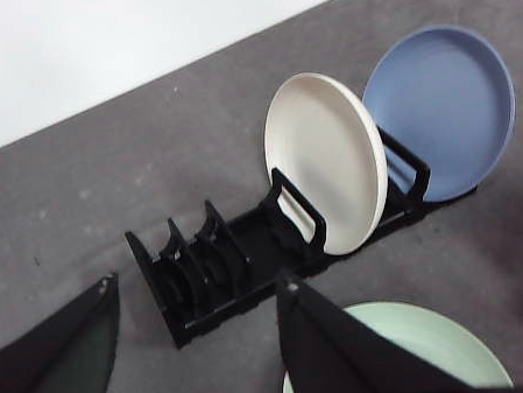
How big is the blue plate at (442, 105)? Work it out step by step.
Actual size: about 18.4 cm
Edge pixels: (405, 36), (489, 172)
Apparent size = sqrt((489 - 405)^2 + (172 - 36)^2) = 160 px
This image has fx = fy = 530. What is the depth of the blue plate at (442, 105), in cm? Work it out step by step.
Depth = focal length * actual size / apparent size = 530 * 18.4 / 160 = 61.0 cm
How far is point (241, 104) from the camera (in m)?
0.841
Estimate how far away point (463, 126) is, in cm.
59.2
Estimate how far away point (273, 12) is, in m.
0.969
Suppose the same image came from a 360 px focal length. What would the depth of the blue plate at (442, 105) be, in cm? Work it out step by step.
Depth = focal length * actual size / apparent size = 360 * 18.4 / 160 = 41.4 cm
